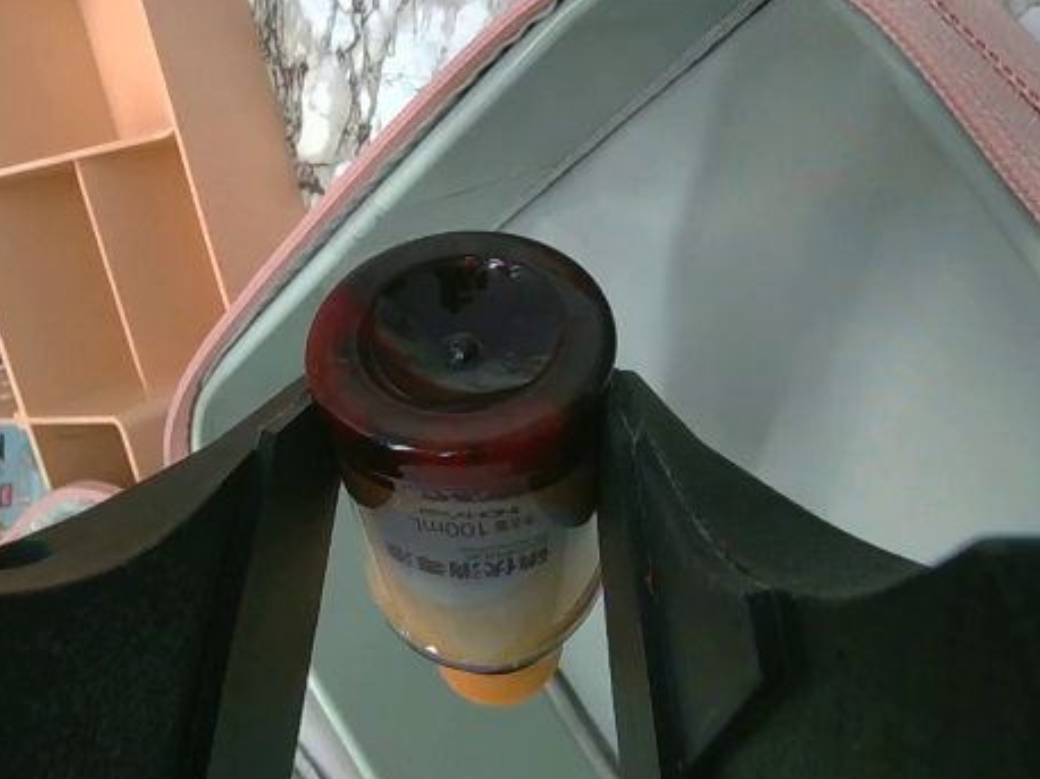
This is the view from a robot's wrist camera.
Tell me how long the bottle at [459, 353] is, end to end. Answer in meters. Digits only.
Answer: 0.07
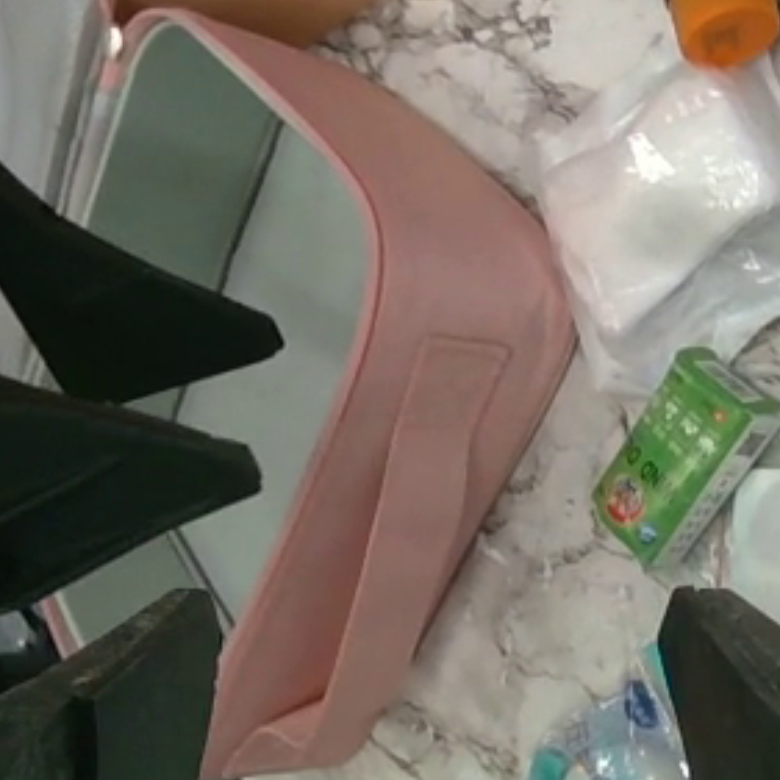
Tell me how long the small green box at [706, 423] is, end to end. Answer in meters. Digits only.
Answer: 0.06
